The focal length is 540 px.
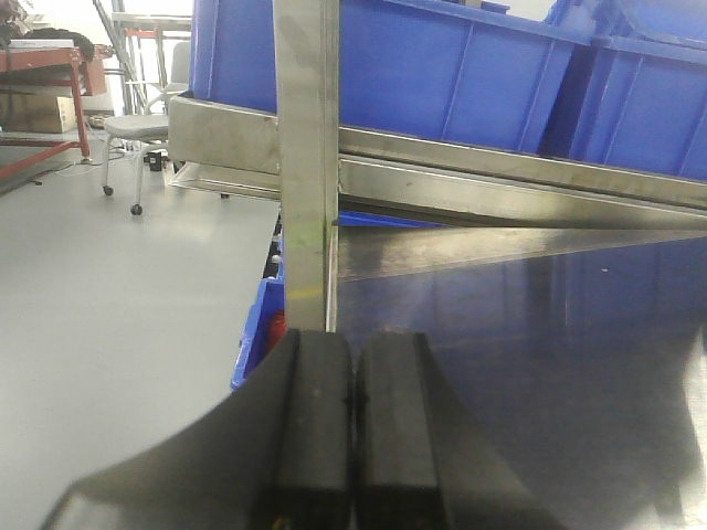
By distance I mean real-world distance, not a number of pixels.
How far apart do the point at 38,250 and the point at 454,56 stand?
7.075 feet

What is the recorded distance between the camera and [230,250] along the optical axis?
2337 mm

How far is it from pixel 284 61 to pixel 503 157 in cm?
27.5

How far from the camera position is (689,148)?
67.3 cm

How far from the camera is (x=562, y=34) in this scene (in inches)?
24.94

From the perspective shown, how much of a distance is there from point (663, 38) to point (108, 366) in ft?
5.02

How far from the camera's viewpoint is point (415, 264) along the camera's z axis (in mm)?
511

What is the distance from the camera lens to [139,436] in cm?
138.0

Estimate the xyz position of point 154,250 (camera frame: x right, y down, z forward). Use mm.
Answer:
(-773, 35, 2320)

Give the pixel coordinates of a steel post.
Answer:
(307, 166)

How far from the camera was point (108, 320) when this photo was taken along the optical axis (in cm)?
179.5

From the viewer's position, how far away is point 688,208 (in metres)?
0.66

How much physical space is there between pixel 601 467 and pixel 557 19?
732 millimetres

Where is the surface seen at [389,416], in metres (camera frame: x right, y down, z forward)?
(0.008, 0.027, 0.085)

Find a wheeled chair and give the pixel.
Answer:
[133,133]

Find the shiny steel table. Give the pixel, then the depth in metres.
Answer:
[531, 364], 0.360 metres

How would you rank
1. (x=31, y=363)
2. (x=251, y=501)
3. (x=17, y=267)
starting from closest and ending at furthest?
(x=251, y=501) < (x=31, y=363) < (x=17, y=267)

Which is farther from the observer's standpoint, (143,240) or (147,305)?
(143,240)

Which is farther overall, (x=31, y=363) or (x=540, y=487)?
(x=31, y=363)

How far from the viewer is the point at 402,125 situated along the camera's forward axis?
2.221ft
